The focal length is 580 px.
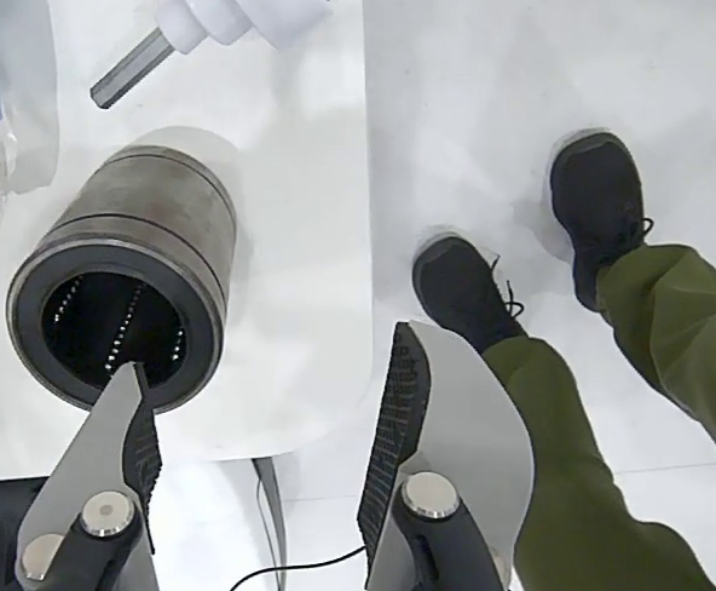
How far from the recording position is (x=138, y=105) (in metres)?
0.17

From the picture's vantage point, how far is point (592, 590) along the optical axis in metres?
0.51

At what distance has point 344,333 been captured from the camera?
0.708 ft

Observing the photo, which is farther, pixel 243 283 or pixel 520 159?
pixel 520 159

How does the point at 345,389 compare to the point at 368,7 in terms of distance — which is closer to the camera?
the point at 345,389

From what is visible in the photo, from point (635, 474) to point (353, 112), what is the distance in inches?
48.82

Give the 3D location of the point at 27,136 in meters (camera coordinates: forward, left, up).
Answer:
(0.172, 0.102, 0.049)

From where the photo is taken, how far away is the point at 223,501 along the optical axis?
636mm

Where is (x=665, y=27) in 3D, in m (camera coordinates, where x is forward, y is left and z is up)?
(0.790, -0.382, 0.334)

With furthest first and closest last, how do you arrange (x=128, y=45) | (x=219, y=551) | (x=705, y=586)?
1. (x=219, y=551)
2. (x=705, y=586)
3. (x=128, y=45)

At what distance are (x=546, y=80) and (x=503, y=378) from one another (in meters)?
0.39

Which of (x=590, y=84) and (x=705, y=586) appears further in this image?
(x=590, y=84)

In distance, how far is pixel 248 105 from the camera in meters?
0.17

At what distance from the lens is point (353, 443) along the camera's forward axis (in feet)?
3.50

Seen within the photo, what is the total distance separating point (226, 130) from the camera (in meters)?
0.18

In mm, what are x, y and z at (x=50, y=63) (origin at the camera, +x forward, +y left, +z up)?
(164, 89, 66)

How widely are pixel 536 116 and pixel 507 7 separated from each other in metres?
0.14

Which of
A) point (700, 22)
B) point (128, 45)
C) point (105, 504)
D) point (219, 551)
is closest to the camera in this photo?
point (105, 504)

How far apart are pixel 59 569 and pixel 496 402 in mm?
75

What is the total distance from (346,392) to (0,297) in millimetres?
134

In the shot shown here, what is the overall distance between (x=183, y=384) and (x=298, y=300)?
0.07 m

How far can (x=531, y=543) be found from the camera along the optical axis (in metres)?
0.58

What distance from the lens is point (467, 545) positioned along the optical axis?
78 millimetres
